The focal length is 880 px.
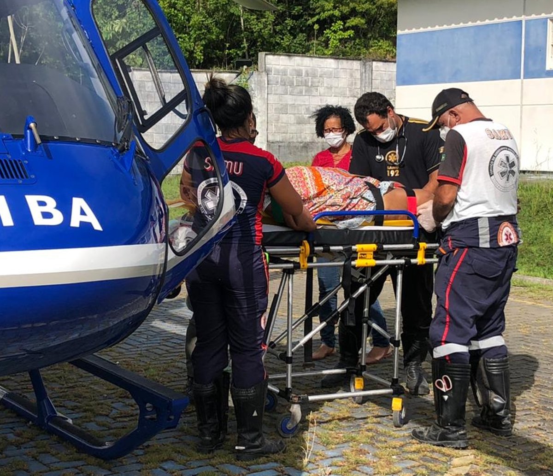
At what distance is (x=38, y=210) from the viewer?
288 centimetres

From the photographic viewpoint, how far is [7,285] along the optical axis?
2793mm

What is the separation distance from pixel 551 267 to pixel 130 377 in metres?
7.76

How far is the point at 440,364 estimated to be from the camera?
504cm

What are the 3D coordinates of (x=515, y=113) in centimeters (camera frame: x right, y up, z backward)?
(520, 271, -1906)

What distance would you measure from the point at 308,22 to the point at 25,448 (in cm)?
3007

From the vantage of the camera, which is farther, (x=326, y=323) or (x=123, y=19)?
(x=326, y=323)

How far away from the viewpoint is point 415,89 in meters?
21.1

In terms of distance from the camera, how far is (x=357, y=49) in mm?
33000

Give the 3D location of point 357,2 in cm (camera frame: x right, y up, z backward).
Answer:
(305, 889, -3316)

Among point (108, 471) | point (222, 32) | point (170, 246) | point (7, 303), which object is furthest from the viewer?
point (222, 32)

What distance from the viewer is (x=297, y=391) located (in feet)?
19.6

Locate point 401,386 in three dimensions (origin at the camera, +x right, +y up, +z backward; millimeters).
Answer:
(769, -915, -5414)

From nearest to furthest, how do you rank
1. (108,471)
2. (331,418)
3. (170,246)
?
1. (170,246)
2. (108,471)
3. (331,418)

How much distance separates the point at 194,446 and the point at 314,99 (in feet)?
62.9

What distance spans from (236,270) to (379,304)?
89.8 inches

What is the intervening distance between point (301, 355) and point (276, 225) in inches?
83.5

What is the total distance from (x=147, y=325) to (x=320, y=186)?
3.38 meters

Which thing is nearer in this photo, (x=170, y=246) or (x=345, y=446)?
(x=170, y=246)

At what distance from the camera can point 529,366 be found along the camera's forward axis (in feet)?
22.5

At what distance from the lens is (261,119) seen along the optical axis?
22.7 meters

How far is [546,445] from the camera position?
5043 mm

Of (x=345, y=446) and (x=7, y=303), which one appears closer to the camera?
(x=7, y=303)
